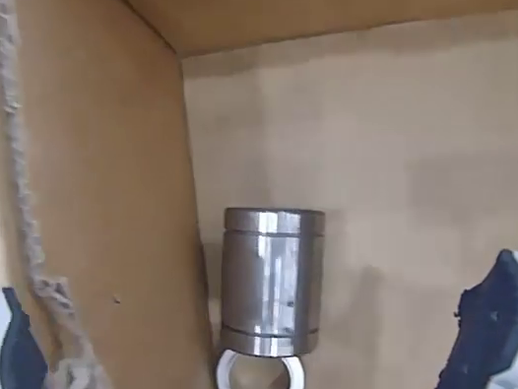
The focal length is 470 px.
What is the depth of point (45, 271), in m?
0.13
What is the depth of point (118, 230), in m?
0.18
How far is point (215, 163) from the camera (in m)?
0.27
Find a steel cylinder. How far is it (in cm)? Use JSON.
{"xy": [275, 295], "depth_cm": 21.4}
